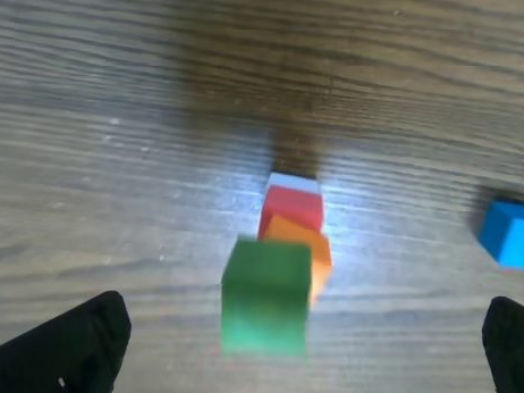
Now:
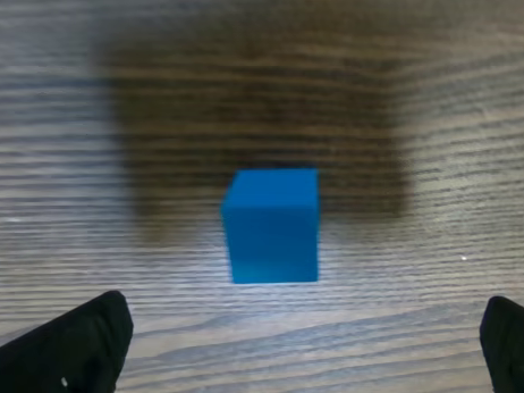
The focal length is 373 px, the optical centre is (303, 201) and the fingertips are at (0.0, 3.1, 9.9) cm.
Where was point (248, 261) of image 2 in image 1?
[518, 253]
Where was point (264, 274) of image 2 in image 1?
[522, 262]
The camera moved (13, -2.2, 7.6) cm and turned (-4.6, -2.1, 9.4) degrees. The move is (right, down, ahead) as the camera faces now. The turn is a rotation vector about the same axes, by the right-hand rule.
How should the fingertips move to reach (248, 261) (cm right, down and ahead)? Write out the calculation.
Same point in image 1: (518, 253)
Lens distortion: small
Corrected for the turn = (518, 253) rotated by (4.6, 2.1, -9.4) degrees = (539, 186)
Disparity in x = 539 - 248 = 291 px
Pixels from centre = 539 - 303 = 236 px
Depth = (focal length * move right - pixels from centre * move ahead) / disparity = (373 * 13 - 236 * 7.6) / 291 = (4849 - 1793.6) / 291 = 3055.4 / 291 = 10.5 cm
Right of the camera = (x - centre x) * depth / focal length = (248 - 303) * 10.5 / 373 = -1.5 cm
Down from the camera = (y - centre y) * depth / focal length = (261 - 201) * 10.5 / 373 = 1.7 cm
Offset = (right, down, depth) - fingertips = (-1.5, 1.7, 10.5) - (0.0, 3.1, 9.9) = (-1.5, -1.4, 0.6) cm
If I closed now, would that point be between the fingertips? maybe
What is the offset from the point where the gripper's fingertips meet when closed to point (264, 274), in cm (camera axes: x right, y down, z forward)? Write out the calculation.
Same point in image 1: (522, 262)
Lens distortion: small
Corrected for the turn = (522, 262) rotated by (4.6, 2.1, -9.4) degrees = (544, 195)
Disparity in x = 544 - 264 = 280 px
Pixels from centre = 544 - 303 = 241 px
Depth = (focal length * move right - pixels from centre * move ahead) / disparity = (373 * 13 - 241 * 7.6) / 280 = (4849 - 1831.6) / 280 = 3017.4 / 280 = 10.8 cm
Right of the camera = (x - centre x) * depth / focal length = (264 - 303) * 10.8 / 373 = -1.1 cm
Down from the camera = (y - centre y) * depth / focal length = (274 - 201) * 10.8 / 373 = 2.1 cm
Offset = (right, down, depth) - fingertips = (-1.1, 2.1, 10.8) - (0.0, 3.1, 9.9) = (-1.1, -1.0, 0.9) cm
If I closed now, would that point be between the fingertips? maybe
